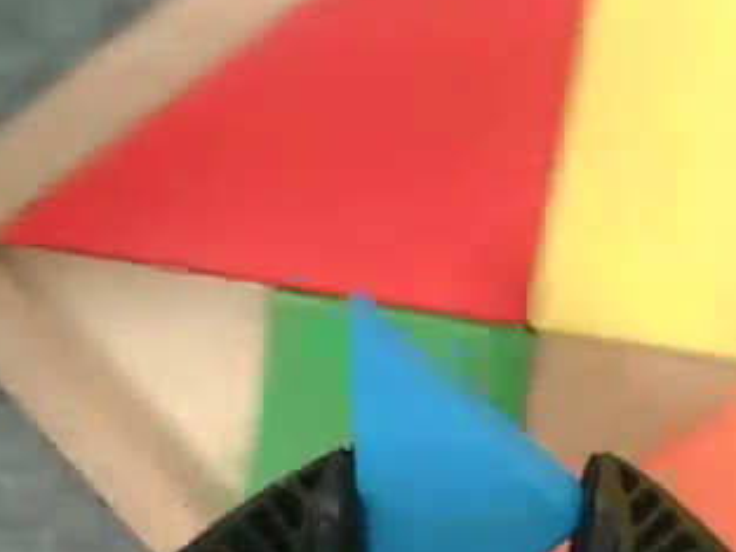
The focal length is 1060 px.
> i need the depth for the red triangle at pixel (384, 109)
13.4 cm
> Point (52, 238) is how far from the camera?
13.9 cm
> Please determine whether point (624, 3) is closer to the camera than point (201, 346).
yes
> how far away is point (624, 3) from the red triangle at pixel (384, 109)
3.2 cm
